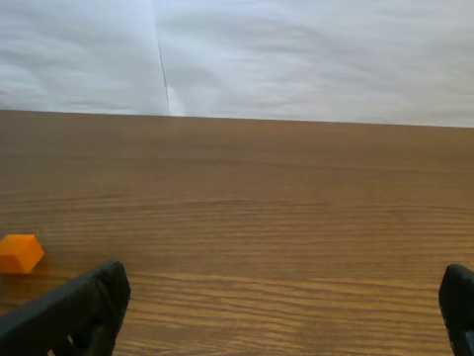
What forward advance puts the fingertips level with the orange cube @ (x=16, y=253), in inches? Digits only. 5
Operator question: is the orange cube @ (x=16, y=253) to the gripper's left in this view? Yes.
